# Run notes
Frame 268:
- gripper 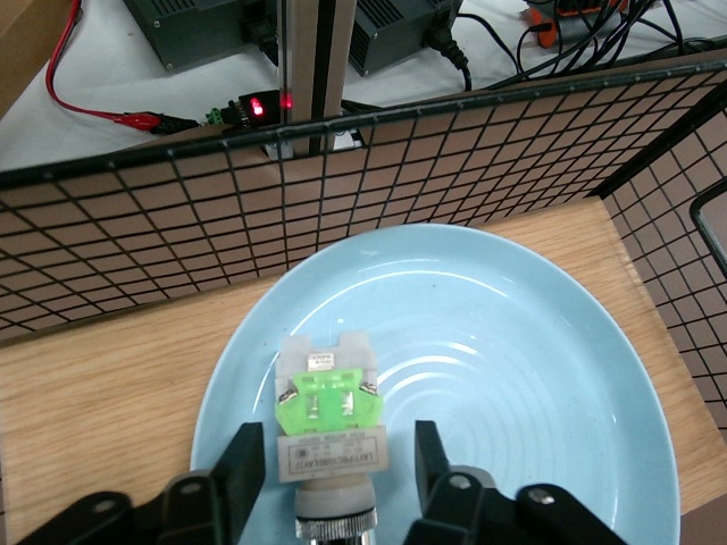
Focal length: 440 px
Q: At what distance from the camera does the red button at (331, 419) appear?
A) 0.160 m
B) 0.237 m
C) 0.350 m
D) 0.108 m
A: A
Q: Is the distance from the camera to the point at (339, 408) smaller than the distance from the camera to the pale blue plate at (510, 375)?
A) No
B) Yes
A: B
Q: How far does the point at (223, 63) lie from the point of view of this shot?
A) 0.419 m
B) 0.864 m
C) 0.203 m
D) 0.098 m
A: A
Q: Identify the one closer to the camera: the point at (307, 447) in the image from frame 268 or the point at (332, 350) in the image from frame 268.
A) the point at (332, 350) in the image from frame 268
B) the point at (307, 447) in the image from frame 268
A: B
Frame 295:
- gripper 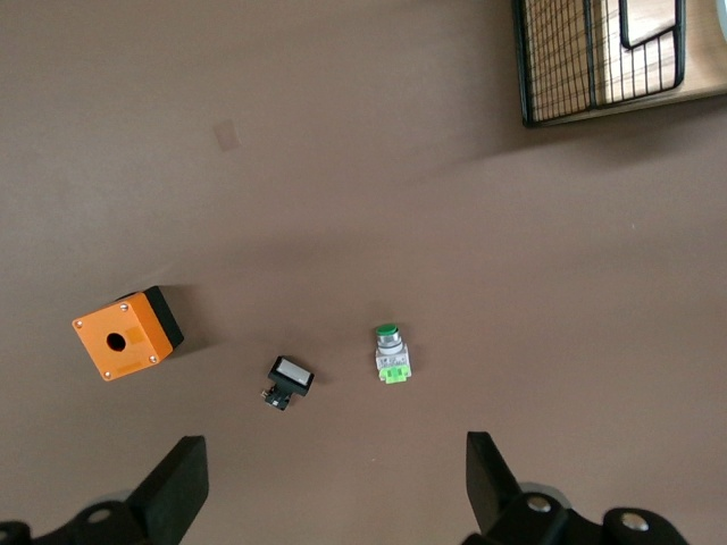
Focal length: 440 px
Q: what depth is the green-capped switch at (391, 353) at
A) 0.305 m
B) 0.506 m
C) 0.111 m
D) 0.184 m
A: B
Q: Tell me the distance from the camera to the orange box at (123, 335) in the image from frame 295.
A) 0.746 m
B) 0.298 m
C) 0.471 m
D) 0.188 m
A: C
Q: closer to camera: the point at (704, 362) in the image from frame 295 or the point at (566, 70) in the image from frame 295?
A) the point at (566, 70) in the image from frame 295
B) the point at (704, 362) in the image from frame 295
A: A
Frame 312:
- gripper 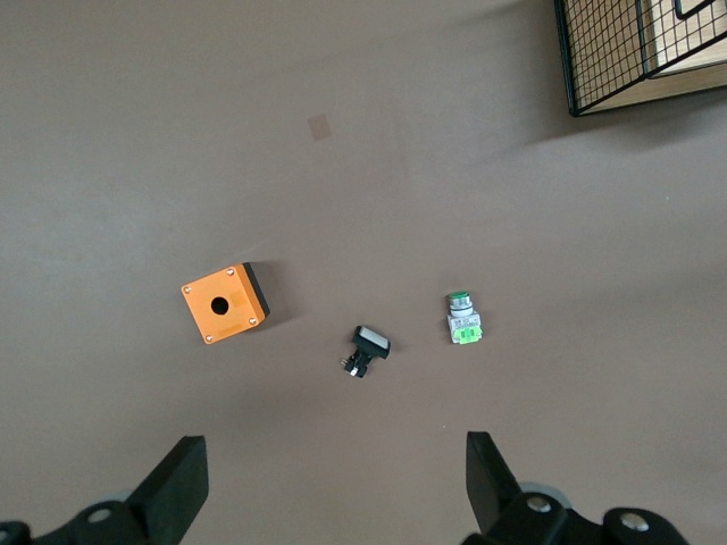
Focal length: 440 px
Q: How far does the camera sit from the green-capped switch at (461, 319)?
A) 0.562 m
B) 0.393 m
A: A
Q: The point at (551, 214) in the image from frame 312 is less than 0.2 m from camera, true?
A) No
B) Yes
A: A
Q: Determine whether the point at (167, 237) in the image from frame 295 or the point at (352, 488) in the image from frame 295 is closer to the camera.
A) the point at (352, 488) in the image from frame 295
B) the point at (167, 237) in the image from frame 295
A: B
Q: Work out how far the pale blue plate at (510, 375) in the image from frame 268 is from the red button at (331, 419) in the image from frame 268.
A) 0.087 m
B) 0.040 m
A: A
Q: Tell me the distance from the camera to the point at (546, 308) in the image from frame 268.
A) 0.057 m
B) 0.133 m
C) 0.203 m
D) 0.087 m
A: C
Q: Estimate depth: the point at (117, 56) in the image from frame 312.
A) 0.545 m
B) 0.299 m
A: A
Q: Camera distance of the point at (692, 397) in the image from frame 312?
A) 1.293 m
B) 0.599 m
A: B
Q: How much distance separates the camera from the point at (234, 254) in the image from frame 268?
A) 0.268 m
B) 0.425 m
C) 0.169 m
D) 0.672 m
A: C
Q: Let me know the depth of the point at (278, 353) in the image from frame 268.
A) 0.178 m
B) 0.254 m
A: A
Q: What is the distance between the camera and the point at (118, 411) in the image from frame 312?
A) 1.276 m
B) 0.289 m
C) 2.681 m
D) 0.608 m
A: D
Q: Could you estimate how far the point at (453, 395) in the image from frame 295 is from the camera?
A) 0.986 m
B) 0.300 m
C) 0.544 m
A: C
